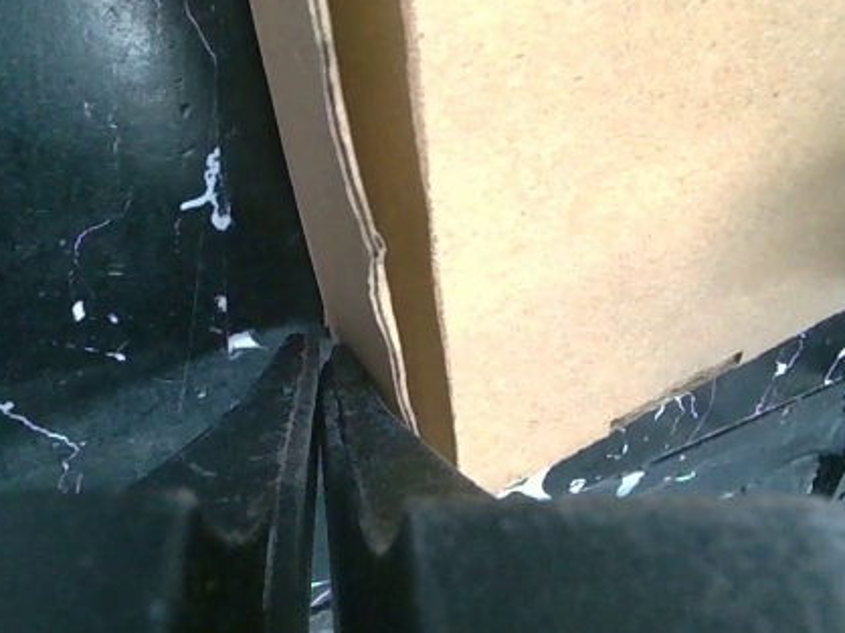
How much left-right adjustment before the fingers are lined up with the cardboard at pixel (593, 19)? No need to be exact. About 3 centimeters to the right, I think.
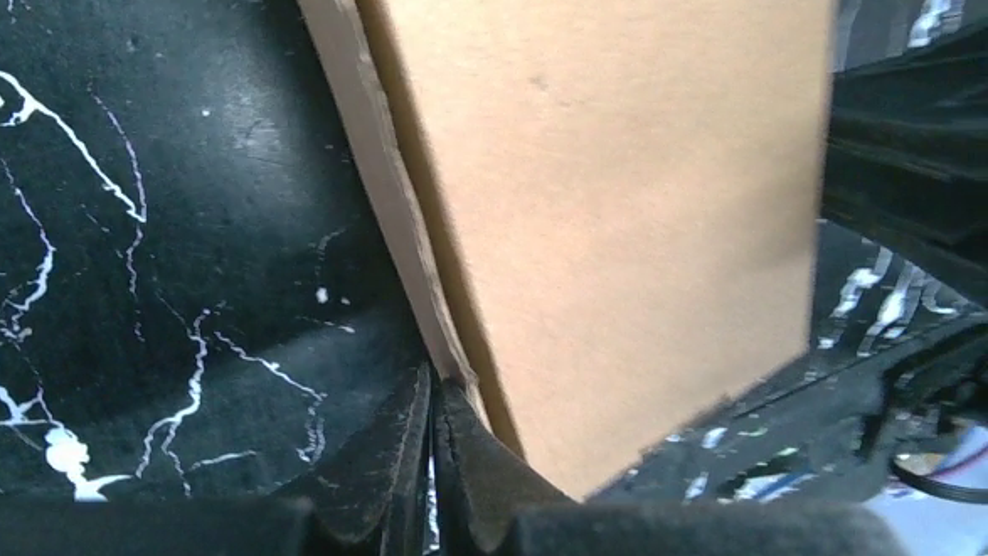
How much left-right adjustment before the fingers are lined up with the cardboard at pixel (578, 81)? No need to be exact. About 3 centimeters to the right, I think.
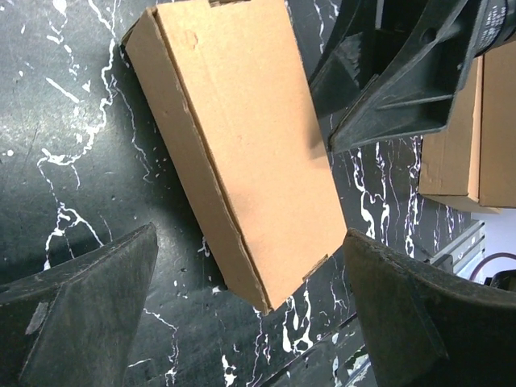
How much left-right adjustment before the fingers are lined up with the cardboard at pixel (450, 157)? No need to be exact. About 27 centimeters to the right, I think.
